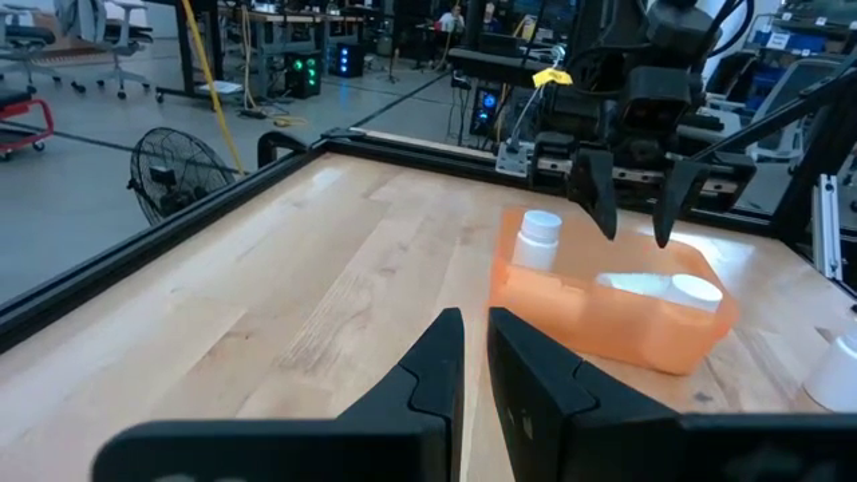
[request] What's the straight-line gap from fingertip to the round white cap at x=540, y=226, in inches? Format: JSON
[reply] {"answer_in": 10.7}
